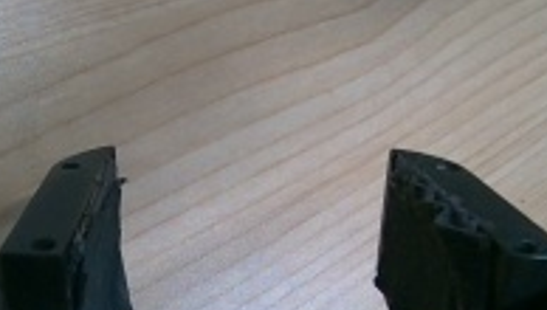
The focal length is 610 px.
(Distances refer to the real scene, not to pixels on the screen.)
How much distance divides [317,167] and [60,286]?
0.10m

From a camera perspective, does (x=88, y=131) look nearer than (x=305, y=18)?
Yes

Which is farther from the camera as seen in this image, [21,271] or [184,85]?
[184,85]

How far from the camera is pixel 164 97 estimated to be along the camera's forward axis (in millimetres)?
132

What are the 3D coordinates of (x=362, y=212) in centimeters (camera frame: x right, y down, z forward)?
(2.3, 1.6, 16.8)

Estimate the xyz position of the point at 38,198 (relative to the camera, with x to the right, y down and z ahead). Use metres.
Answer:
(-0.033, 0.006, 0.082)

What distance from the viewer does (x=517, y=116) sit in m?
0.21

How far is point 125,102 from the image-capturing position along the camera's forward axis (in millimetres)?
126

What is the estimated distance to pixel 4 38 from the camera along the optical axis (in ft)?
0.36

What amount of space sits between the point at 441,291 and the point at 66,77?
79 mm

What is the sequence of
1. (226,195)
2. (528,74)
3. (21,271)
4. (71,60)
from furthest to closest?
(528,74) → (226,195) → (71,60) → (21,271)

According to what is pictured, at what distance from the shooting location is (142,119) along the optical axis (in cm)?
12.9

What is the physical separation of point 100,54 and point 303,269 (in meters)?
0.07

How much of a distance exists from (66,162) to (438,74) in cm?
11.8

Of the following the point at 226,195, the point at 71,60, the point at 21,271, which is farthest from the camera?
the point at 226,195

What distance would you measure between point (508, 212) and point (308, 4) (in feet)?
0.29

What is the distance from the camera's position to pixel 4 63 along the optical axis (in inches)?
4.37

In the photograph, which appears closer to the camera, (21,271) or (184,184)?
(21,271)

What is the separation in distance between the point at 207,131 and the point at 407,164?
5.2cm

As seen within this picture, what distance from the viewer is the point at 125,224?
0.13 metres

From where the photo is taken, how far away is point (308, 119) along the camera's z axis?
15.7 centimetres

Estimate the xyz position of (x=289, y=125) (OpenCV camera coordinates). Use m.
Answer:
(0.003, -0.007, 0.153)

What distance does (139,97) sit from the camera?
0.421 ft
